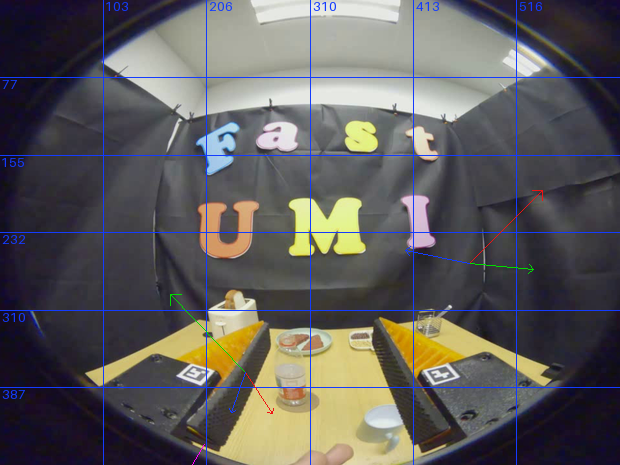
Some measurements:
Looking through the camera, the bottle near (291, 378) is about 293 mm away.
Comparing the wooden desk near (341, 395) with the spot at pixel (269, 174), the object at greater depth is the spot at pixel (269, 174).
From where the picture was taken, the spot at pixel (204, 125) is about 1117 mm away.
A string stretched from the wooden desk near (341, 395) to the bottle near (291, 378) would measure 170 mm.
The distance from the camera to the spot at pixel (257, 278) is 919 mm.
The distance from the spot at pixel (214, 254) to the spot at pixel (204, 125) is 986 mm.
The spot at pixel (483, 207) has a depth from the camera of 911 mm.
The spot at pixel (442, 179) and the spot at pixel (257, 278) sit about 1138 mm from each other.
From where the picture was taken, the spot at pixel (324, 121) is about 1099 mm away.
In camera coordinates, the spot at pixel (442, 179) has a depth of 996 mm.
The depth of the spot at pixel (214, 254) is 954 mm.
